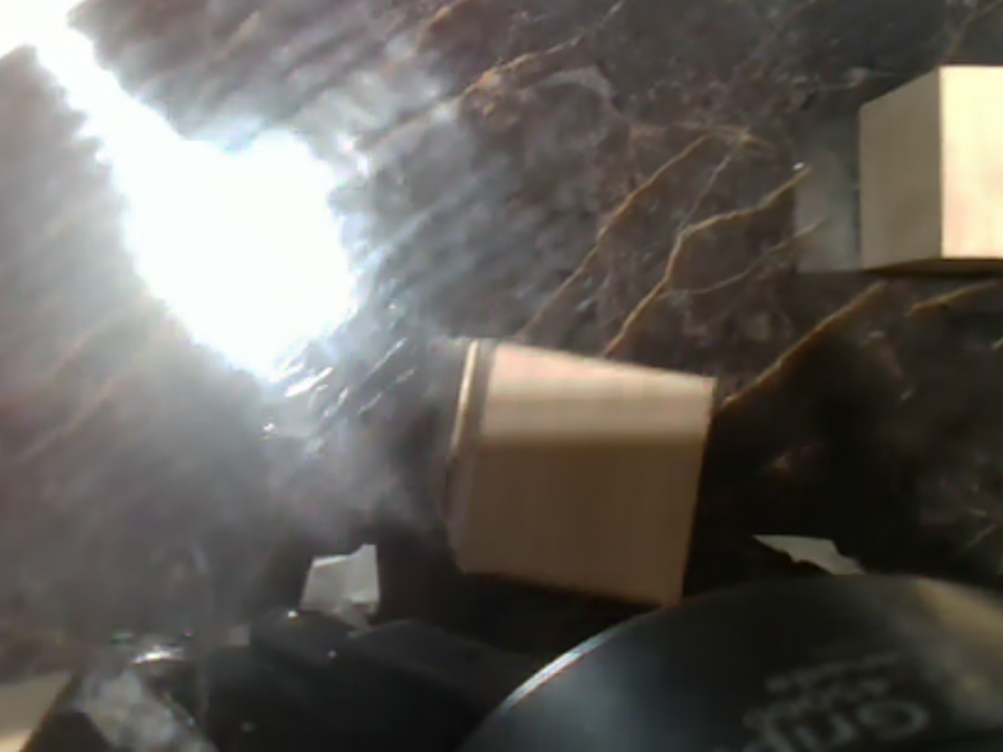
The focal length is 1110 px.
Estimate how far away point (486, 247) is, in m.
0.340
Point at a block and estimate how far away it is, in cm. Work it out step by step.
Position in the image: (991, 144)
Opposite edges: (989, 66), (993, 264)
Span in pixels = sqrt((993 - 989)^2 + (264 - 66)^2) = 198 px
True span: about 5.2 cm
Depth = focal length * true span / span in pixels = 1110 * 5.2 / 198 = 29.2 cm
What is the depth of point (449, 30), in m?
0.341
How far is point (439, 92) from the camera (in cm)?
34.1
